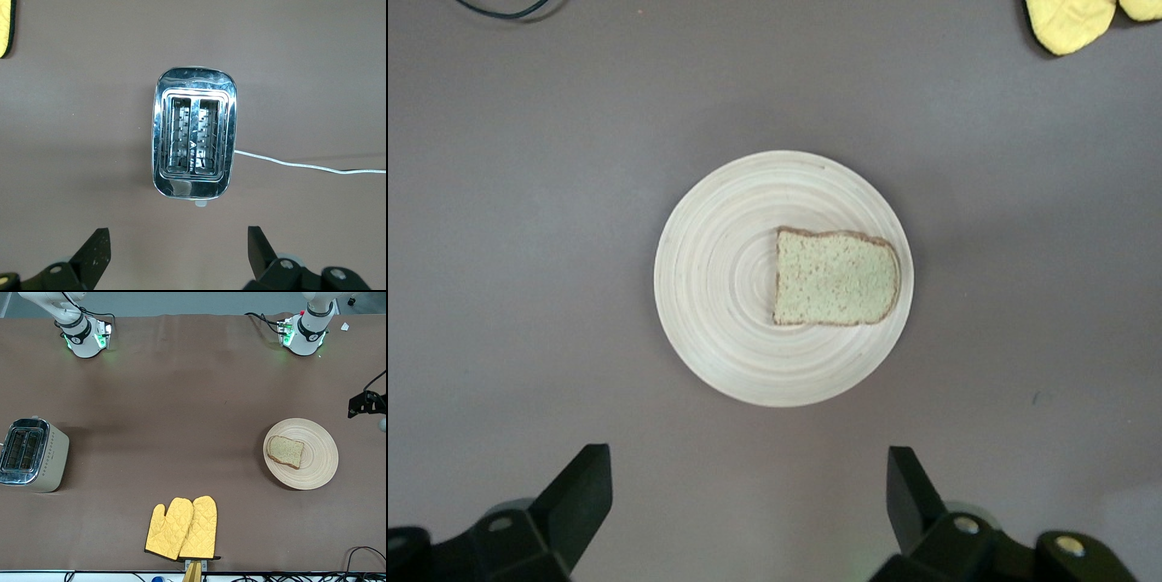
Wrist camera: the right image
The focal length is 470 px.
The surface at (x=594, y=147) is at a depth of 0.55 m.
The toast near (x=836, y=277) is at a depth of 0.55 m.
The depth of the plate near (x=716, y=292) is 0.57 m.
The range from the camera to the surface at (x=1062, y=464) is 0.65 m.
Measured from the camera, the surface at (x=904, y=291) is 0.55 m away.
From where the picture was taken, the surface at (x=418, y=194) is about 0.56 m away.
